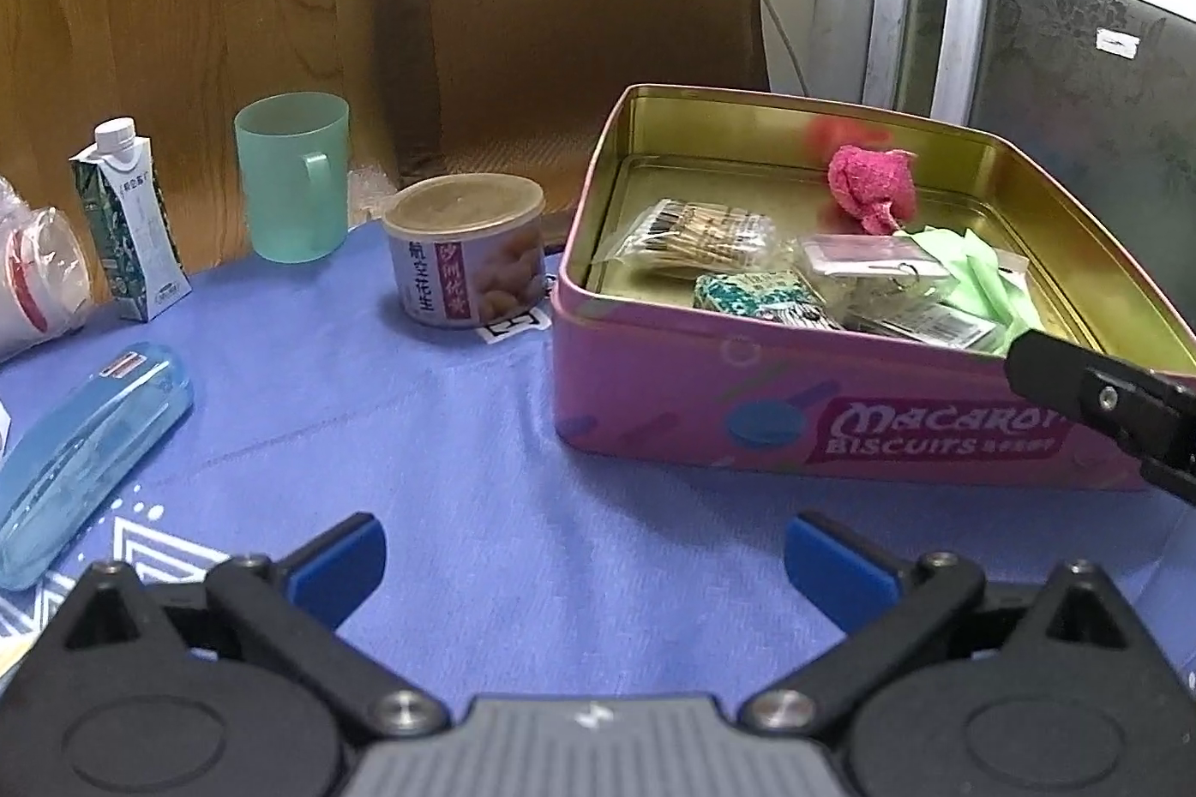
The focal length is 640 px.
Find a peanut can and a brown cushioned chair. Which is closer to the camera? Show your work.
Peanut can: at (465, 249), depth ≈ 29.8 cm
Brown cushioned chair: at (570, 39), depth ≈ 48.0 cm
Comparison: 29.8 < 48.0
Closer to the camera: peanut can
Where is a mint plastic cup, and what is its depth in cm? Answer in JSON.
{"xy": [291, 176], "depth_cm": 35.9}
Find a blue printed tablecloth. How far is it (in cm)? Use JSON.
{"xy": [424, 434], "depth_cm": 25.8}
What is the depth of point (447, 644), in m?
0.18
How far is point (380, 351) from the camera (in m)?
0.30
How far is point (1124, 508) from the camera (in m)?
0.21
